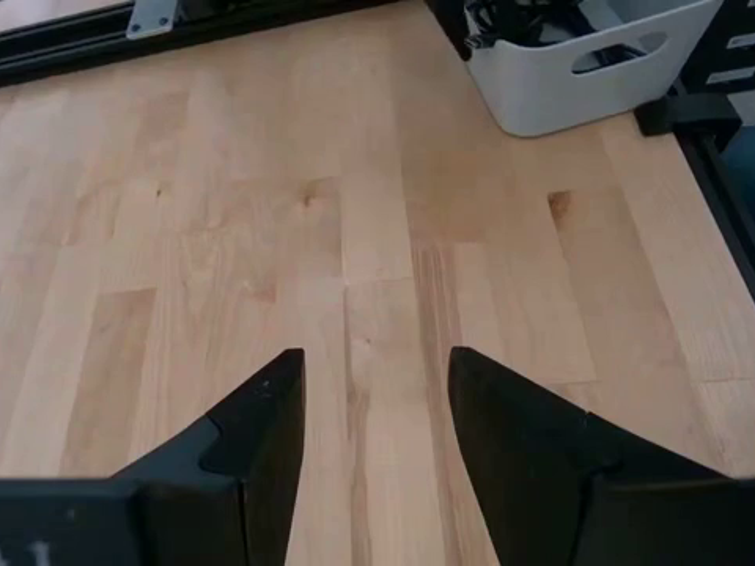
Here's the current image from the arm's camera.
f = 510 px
The white container near <543, 99> sits 34.2 centimeters from the camera.
Relative to my fingers, the white container near <543, 99> is on my right.
